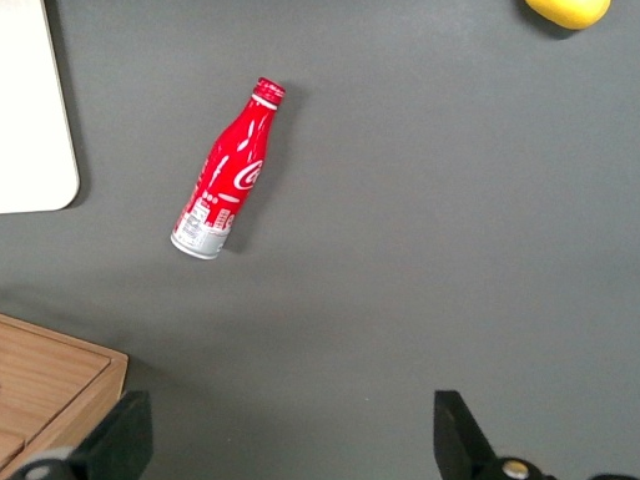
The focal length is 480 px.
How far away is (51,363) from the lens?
52.3 centimetres

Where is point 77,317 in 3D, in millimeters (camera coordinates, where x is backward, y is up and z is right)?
(-563, -91, -285)

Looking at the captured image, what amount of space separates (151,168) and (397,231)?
27.2 centimetres

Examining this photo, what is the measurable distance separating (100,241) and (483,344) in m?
0.446

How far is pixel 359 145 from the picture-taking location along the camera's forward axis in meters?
0.495

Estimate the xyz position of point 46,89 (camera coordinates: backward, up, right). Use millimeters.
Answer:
(-495, 158, -285)

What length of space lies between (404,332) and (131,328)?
31.7cm

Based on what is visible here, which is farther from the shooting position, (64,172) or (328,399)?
(328,399)

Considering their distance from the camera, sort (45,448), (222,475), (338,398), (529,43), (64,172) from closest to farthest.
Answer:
(45,448), (529,43), (64,172), (338,398), (222,475)

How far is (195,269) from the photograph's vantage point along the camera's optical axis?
1.772ft

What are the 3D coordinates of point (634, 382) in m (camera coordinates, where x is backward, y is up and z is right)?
(-0.545, -0.162, 0.357)

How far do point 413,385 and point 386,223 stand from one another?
197 mm

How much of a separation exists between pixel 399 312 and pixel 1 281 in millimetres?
463

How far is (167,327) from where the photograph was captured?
56.0 cm

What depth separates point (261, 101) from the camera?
0.450 meters

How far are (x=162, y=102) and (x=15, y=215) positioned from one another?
217 millimetres

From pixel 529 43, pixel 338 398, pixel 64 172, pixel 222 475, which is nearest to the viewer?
pixel 529 43

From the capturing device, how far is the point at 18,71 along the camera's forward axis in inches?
19.37

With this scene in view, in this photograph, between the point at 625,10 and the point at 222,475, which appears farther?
the point at 222,475

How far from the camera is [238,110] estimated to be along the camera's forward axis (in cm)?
49.3

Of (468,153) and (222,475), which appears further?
(222,475)

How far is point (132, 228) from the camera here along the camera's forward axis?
531mm

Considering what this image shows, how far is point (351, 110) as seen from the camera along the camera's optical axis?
1.596ft
